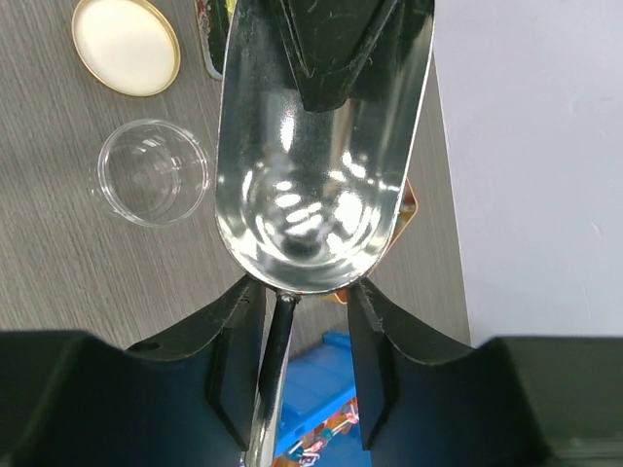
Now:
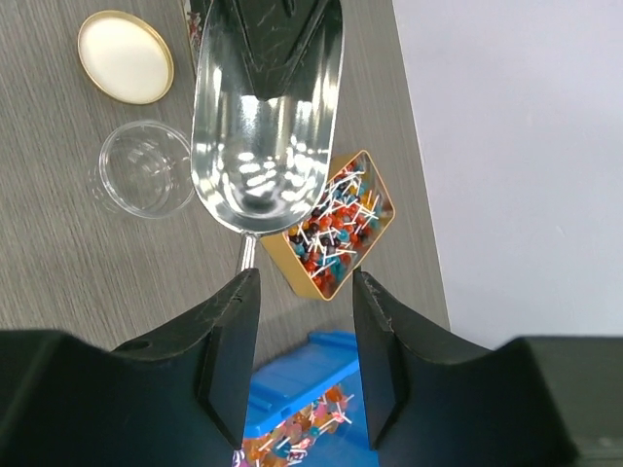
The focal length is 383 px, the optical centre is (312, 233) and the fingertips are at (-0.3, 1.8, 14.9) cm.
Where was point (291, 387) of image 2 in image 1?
[305, 400]
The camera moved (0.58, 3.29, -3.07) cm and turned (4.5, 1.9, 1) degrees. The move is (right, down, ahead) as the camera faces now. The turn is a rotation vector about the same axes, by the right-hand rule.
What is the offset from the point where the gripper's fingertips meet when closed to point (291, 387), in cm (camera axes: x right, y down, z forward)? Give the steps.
Match in image 1: (305, 400)
Lens distortion: small
With the camera's turn undone = (305, 400) rotated by (-4.5, -1.9, -1) degrees = (295, 438)
Shift in y = 438 - 387 = 51 px
Pixels from centre = 438 - 233 = 205 px
Depth = (focal length * move down - pixels from centre * move ahead) / shift = (383 * 3.29 - 205 * (-3.07)) / 51 = (1260.07 - (-629.35)) / 51 = 1889.42 / 51 = 37.0 cm
Right of the camera ≈ -2.1 cm
Down from the camera ≈ 15.1 cm
Offset = (right, down, depth) - fingertips = (-2.1, 15.1, 37.0) - (-0.3, 1.8, 14.9) = (-1.8, 13.3, 22.1) cm
Between the fingers? no
